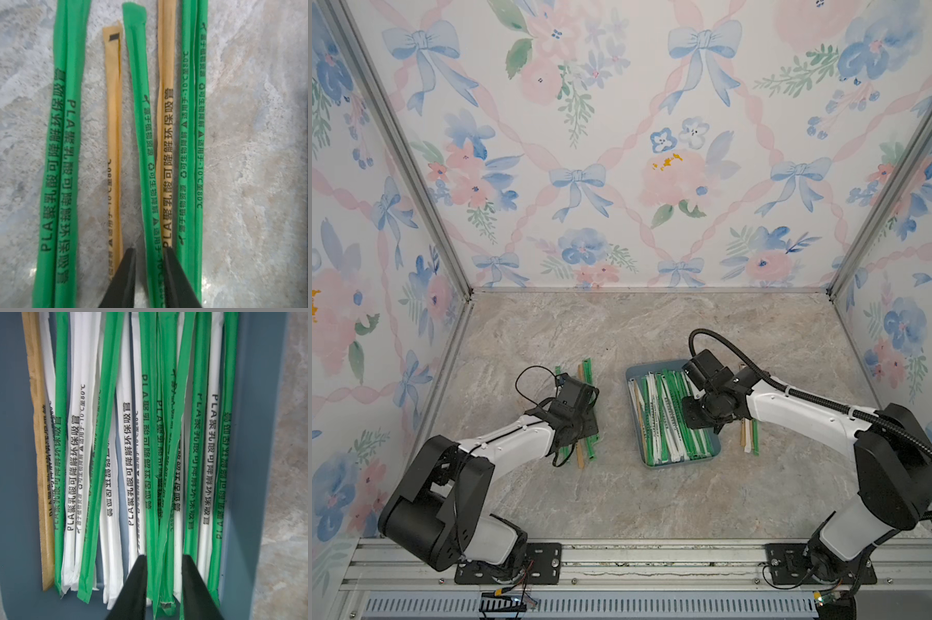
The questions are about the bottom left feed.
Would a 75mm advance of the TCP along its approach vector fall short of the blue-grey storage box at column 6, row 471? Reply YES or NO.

NO.

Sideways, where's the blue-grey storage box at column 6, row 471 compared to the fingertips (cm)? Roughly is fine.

left 13

